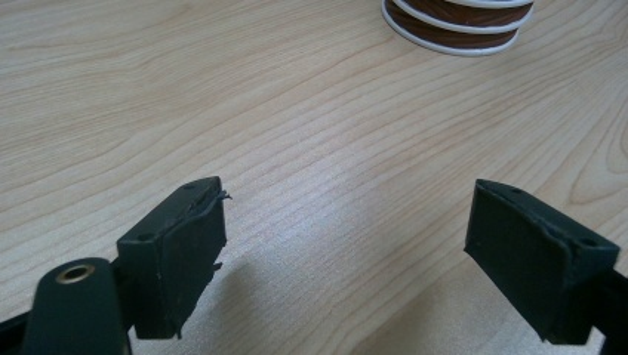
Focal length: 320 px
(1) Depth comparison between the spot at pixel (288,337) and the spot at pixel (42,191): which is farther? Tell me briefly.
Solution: Farther: the spot at pixel (42,191)
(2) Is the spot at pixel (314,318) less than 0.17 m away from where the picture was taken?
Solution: Yes
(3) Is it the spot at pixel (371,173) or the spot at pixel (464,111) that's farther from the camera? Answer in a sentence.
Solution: The spot at pixel (464,111) is further away.
